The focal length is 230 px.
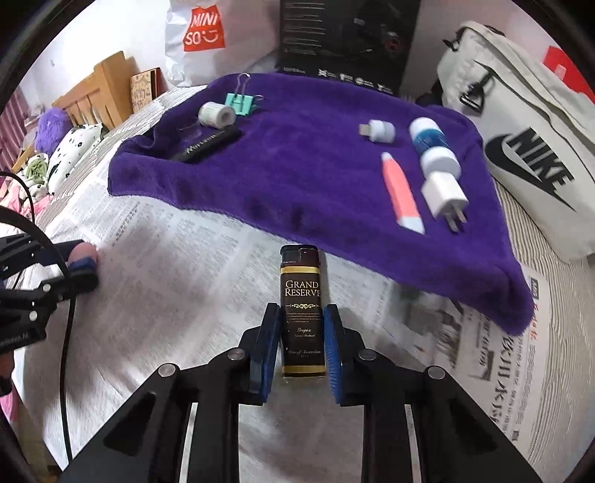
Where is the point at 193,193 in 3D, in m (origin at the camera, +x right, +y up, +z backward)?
(-0.077, 0.042, -0.146)

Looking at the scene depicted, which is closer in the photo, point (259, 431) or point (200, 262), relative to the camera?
point (259, 431)

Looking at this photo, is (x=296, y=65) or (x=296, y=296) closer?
(x=296, y=296)

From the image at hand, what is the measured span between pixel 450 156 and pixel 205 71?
39.5 cm

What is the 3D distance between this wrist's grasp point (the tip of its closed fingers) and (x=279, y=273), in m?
0.030

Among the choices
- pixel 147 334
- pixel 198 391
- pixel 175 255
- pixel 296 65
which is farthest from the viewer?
pixel 296 65

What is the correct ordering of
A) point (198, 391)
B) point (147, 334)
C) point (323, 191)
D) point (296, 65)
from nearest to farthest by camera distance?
point (198, 391), point (147, 334), point (323, 191), point (296, 65)

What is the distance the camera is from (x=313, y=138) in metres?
0.201

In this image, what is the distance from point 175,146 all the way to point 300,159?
13.7cm

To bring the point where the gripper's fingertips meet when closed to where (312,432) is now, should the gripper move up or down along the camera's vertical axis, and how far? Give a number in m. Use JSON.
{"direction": "down", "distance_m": 0.056}

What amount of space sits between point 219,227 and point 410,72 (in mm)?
426

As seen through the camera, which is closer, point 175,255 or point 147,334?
point 147,334

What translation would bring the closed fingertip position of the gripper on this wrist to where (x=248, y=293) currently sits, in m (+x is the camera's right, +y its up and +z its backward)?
(-0.033, 0.013, -0.002)

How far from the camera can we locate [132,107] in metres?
0.531

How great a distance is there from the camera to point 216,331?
0.119 m

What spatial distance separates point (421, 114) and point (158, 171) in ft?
0.904

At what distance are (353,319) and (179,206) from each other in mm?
150

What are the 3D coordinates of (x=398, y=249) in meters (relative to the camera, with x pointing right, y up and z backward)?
(0.052, 0.002, -0.116)

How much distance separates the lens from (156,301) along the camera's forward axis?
124 mm

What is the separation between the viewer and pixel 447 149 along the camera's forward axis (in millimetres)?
154

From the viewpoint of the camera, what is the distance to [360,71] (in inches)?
10.44

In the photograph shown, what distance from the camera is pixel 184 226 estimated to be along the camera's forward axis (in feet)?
0.507

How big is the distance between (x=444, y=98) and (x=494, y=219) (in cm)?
23.2

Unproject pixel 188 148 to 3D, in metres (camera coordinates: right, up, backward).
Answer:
(-0.105, 0.096, -0.177)

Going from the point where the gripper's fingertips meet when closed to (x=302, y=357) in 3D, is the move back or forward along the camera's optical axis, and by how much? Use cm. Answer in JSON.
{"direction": "back", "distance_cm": 2.1}

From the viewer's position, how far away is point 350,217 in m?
0.115

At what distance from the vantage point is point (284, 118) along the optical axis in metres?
0.223
